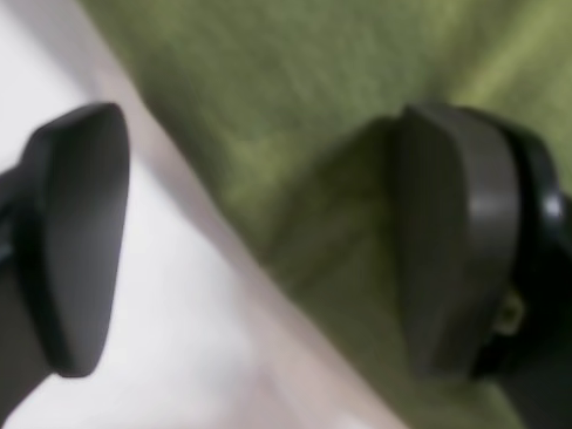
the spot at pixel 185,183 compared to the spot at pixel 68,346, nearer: the spot at pixel 68,346
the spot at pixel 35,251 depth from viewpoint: 8.2 cm
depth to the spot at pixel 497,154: 8.3 cm
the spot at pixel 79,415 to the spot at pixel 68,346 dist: 3.7 cm
